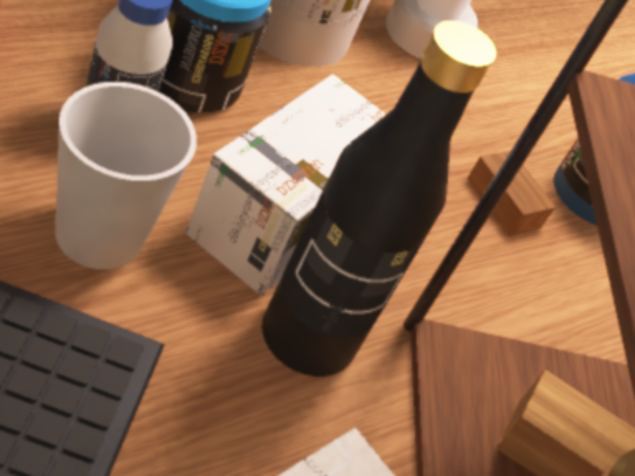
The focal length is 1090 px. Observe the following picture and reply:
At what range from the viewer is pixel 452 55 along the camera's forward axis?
47.9 centimetres

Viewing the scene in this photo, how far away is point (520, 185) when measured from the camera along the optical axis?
0.767 metres

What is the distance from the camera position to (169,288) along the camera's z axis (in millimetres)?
642

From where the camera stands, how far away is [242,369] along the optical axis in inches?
24.46

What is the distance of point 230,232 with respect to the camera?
2.120 ft

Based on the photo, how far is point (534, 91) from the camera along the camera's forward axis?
0.890 m

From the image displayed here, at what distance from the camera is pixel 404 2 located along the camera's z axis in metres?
0.853

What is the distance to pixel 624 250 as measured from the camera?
0.447m
